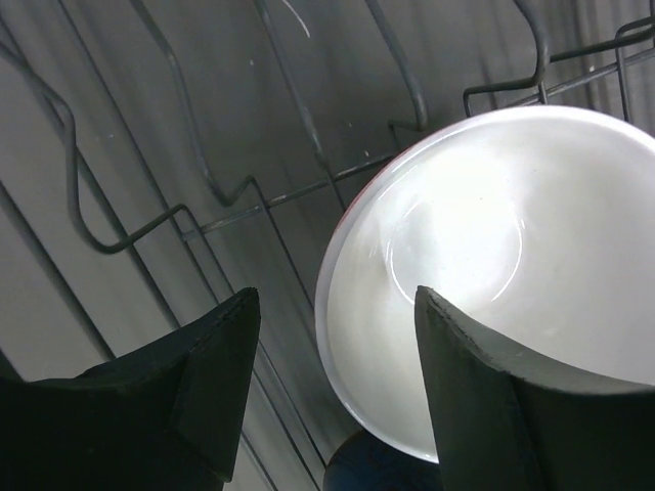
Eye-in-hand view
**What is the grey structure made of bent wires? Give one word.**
Rack

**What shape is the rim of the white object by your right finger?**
Its rim is rounded, as far as it can be seen.

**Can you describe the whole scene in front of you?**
My two dark gripper fingers are at the bottom of the view, next to a smooth white dish with a round base mark. Behind it is a rack of bent grey wire over a grey surface with a few small specks. Part of something dark blue shows beneath the dish.

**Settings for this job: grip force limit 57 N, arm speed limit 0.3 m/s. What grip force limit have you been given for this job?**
My grip force limit for this job is 57 N.

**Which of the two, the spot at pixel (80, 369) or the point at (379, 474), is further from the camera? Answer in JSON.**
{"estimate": "spot at pixel (80, 369)"}

